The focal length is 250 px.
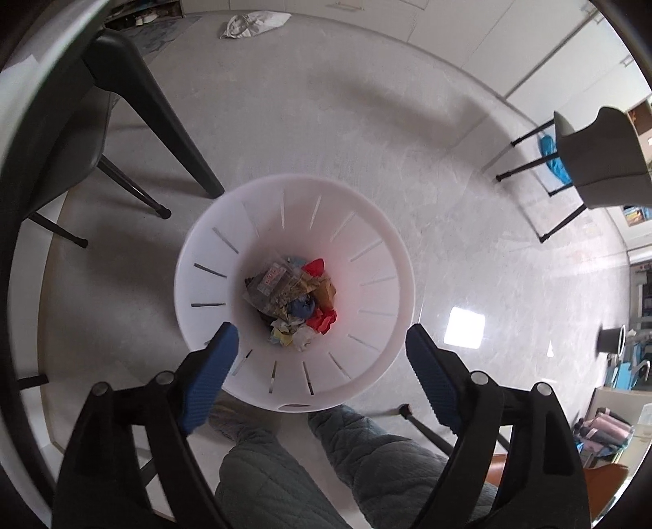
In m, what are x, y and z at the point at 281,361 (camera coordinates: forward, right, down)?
(0.350, -0.059, 0.143)

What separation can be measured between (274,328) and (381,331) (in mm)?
212

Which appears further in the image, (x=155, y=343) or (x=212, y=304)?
(x=155, y=343)

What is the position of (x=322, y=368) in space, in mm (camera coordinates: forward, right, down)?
(317, 2, 139)

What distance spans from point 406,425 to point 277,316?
72.4 centimetres

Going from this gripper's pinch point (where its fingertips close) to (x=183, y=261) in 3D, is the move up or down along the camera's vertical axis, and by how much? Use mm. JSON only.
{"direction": "up", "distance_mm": 38}

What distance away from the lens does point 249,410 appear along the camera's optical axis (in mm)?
691

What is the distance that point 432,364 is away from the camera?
8.5cm

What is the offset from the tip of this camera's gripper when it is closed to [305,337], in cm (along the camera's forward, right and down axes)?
(29.7, -2.7, 9.2)

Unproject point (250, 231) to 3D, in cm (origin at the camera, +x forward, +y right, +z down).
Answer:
(34.3, -10.1, -4.8)

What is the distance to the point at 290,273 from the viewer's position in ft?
1.41

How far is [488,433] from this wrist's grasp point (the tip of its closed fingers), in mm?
97

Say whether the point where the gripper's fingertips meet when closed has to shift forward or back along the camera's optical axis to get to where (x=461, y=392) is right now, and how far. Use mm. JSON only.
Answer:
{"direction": "back", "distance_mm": 64}

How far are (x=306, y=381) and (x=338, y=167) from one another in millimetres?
759

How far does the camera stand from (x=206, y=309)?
285 mm

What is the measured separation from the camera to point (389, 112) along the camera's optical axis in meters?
0.94

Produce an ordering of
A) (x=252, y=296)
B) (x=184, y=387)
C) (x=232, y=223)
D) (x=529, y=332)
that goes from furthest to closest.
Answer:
1. (x=529, y=332)
2. (x=252, y=296)
3. (x=232, y=223)
4. (x=184, y=387)

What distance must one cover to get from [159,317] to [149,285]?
0.12m

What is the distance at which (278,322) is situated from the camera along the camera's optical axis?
42.6 centimetres

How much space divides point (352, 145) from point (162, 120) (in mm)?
700

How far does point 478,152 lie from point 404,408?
1.22m

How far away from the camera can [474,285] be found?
880 millimetres

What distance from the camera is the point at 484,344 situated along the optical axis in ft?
2.80

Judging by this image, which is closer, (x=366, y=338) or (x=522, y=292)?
(x=366, y=338)

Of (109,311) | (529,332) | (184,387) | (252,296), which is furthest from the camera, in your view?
(529,332)

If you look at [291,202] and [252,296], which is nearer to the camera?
[291,202]

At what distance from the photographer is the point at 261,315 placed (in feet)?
1.46
